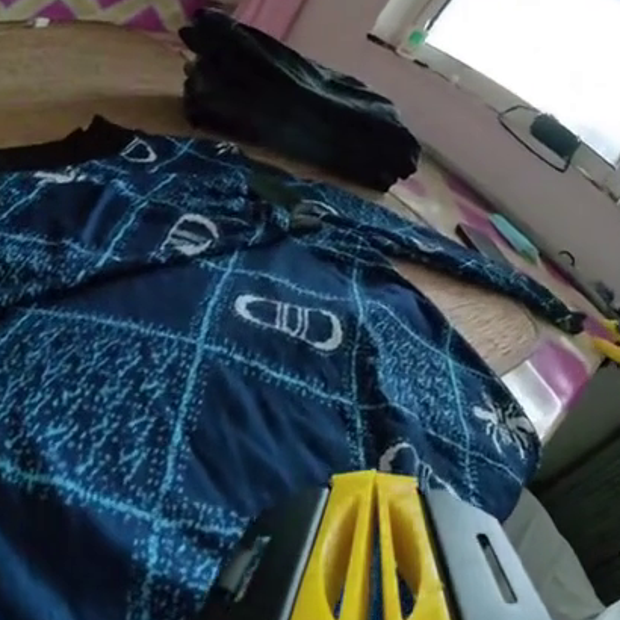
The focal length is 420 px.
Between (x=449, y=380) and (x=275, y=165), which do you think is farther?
(x=275, y=165)

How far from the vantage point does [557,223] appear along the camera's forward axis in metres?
1.159

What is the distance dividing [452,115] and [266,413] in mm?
1386

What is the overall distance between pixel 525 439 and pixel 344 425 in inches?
8.18

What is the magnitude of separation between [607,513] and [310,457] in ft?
4.114

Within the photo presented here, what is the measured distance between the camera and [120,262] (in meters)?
0.307

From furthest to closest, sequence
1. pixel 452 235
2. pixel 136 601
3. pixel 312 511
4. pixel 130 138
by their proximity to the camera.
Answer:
pixel 452 235 > pixel 130 138 > pixel 136 601 > pixel 312 511

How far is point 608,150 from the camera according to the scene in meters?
1.166

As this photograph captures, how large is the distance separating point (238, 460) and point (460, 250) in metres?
0.545

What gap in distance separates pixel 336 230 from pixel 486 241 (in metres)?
0.465

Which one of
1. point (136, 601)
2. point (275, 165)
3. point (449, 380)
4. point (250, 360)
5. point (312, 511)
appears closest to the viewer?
point (312, 511)

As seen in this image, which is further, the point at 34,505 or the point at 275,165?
the point at 275,165

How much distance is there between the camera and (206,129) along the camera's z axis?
0.647 metres

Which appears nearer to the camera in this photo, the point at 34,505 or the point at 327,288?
the point at 34,505

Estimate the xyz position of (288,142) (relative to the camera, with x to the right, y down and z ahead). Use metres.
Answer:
(-0.039, -0.260, 0.669)

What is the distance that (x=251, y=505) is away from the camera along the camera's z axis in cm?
20.2

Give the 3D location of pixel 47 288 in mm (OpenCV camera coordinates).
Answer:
(-169, -26, 262)

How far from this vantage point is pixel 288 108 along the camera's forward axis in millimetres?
625

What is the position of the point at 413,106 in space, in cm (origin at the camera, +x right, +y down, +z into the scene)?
(31.7, -71.9, 142.8)

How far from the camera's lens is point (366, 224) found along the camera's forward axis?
1.739ft

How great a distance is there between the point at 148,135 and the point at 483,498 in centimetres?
53.4

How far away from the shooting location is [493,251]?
0.800m

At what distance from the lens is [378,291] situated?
0.416m
